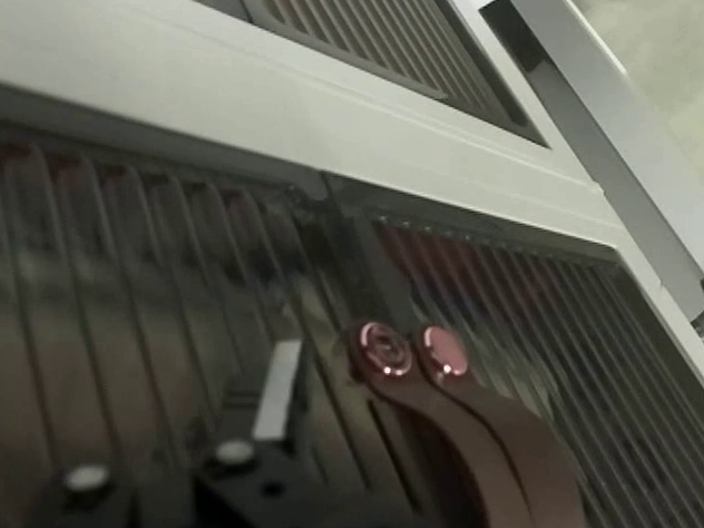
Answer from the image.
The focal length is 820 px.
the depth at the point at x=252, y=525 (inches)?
The camera is 4.0 inches from the point at x=252, y=525.
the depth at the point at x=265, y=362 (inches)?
The camera is 7.6 inches from the point at x=265, y=362.
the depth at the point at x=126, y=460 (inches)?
The camera is 6.0 inches from the point at x=126, y=460.
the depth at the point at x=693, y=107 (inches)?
The camera is 99.5 inches from the point at x=693, y=107.
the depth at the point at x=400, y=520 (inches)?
The camera is 3.7 inches from the point at x=400, y=520.
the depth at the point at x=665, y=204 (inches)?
The camera is 30.4 inches from the point at x=665, y=204.
